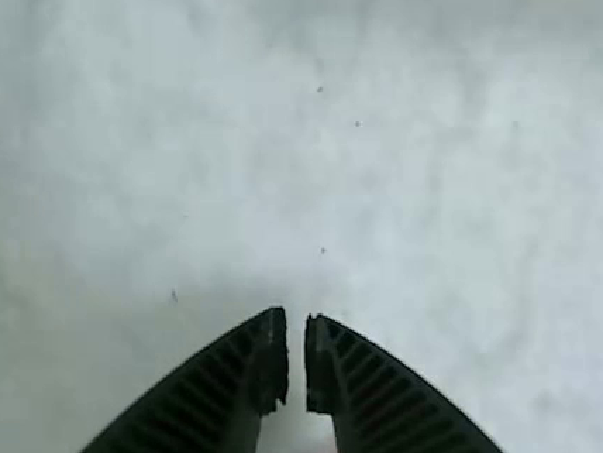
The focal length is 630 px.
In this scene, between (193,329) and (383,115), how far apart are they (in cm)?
7.7

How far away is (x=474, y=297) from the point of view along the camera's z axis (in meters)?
0.171

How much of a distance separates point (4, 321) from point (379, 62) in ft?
0.394

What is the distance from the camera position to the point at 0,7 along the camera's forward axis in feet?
0.586

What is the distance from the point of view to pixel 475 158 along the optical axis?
0.175m

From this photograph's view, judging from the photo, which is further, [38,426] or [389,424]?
[38,426]

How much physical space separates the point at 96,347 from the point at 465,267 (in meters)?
0.100

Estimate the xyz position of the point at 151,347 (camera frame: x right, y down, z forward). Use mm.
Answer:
(-39, 32, 167)

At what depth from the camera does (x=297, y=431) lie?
6.66 inches

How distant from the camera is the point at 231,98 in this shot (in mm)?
175

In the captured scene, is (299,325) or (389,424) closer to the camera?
(389,424)

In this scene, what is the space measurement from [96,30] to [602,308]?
0.157m

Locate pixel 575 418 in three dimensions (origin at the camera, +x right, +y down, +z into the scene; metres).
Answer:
(0.075, 0.053, 0.169)

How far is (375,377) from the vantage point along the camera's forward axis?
114 millimetres

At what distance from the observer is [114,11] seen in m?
0.179

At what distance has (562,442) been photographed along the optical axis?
168mm

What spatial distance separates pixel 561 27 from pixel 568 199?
0.049m

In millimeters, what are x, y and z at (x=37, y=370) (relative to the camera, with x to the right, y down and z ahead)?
(-68, 37, 167)

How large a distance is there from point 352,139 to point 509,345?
7.1 centimetres

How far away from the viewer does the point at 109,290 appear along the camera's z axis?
16.9 centimetres

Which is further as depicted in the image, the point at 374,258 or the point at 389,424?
the point at 374,258
